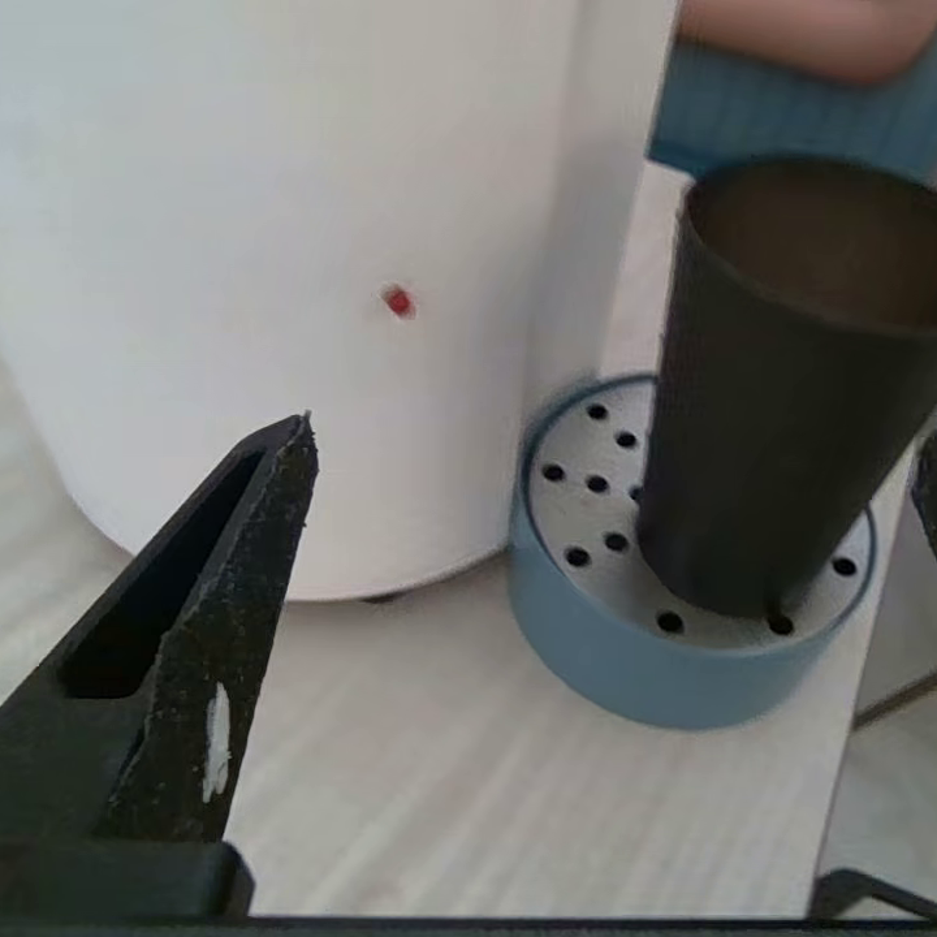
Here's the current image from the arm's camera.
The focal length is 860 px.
Considering only the image's vertical axis, the way the round perforated drip tray located at (679, 665) lies from the matte black cup is down.
Since the matte black cup won't move, the round perforated drip tray located at (679, 665) must go to the right in the image to meet it.
